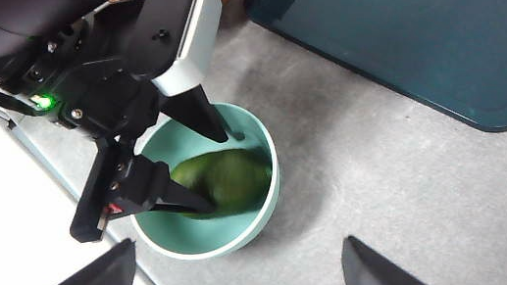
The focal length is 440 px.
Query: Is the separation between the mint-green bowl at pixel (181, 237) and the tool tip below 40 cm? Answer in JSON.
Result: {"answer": true}
